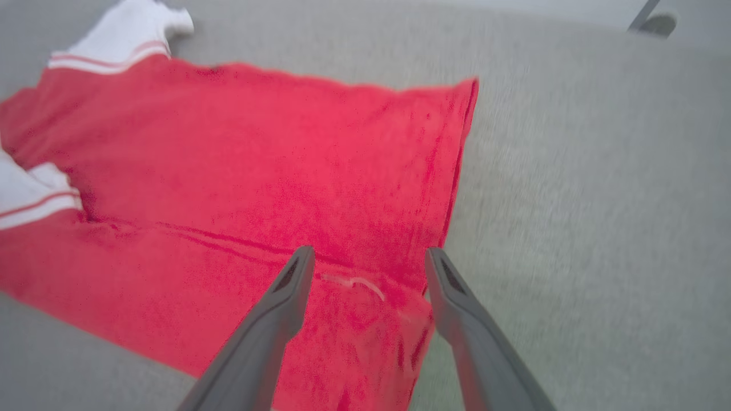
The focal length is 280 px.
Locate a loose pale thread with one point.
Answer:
[354,283]

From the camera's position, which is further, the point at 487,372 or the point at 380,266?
the point at 380,266

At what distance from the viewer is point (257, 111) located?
23.9cm

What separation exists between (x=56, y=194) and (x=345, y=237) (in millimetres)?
236

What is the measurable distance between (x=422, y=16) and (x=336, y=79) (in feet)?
0.401

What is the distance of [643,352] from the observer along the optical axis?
15.5cm

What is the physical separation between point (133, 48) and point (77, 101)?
7.7 centimetres

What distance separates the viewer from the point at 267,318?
7.3 centimetres

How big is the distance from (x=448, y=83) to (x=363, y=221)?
0.142m

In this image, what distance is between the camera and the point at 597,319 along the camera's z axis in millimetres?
163

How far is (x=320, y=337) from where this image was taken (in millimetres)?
169

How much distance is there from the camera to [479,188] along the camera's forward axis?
198 mm

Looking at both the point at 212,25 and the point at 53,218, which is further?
the point at 212,25

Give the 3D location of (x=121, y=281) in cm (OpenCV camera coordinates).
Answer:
(-17.9, 5.7, 20.2)

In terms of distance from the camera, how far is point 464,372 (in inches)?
2.72

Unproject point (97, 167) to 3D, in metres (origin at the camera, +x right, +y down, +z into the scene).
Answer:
(-0.233, -0.032, 0.238)

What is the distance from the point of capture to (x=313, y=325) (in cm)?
17.2
